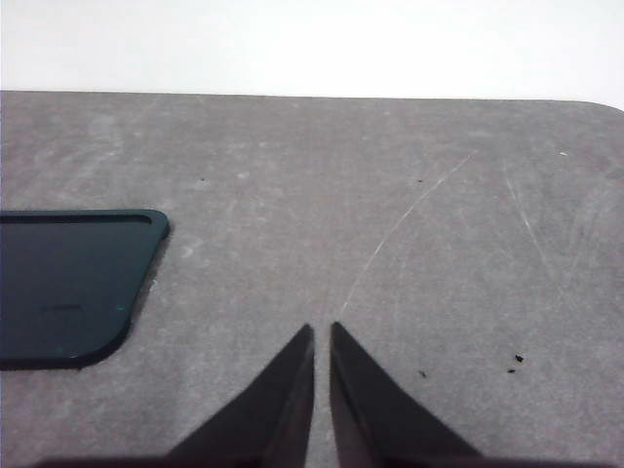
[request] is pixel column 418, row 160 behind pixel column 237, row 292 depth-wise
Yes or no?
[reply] yes
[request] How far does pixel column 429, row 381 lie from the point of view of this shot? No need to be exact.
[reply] 253 mm
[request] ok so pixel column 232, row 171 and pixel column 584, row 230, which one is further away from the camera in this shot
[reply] pixel column 232, row 171
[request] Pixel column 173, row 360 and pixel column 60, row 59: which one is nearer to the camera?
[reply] pixel column 173, row 360
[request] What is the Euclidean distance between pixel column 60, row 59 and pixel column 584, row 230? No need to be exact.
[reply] 707 mm
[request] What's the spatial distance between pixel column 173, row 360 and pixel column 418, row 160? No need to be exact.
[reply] 355 mm
